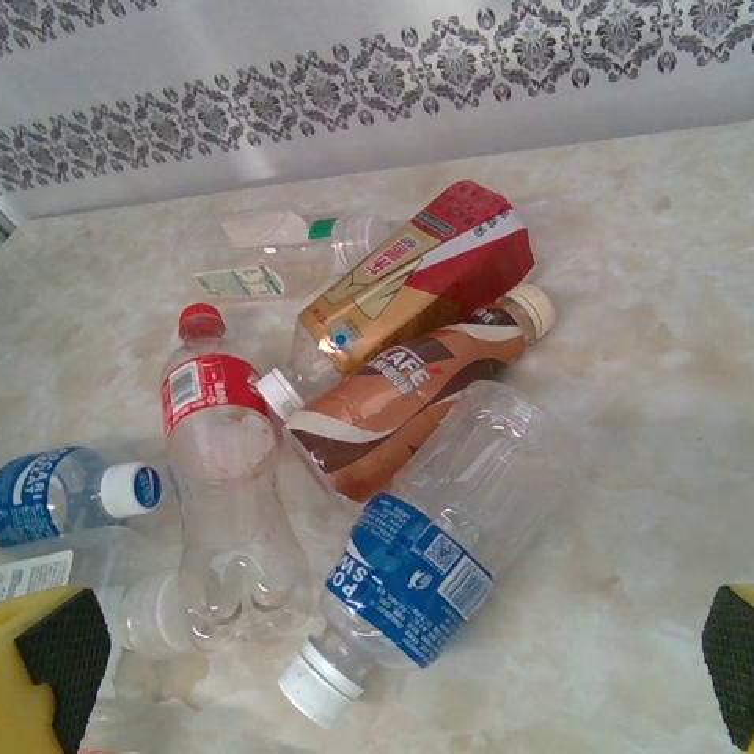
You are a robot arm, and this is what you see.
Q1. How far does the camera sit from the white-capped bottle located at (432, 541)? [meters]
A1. 0.249 m or so.

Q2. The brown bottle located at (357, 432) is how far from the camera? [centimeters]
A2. Looks like 29.9 cm.

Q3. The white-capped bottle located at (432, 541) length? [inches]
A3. Estimated 6.5 in.

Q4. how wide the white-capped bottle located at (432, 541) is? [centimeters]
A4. The white-capped bottle located at (432, 541): about 6.2 cm.

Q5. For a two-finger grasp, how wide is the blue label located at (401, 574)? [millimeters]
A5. Best guess: 57 mm.

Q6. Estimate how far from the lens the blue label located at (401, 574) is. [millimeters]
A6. I'd say 245 mm.

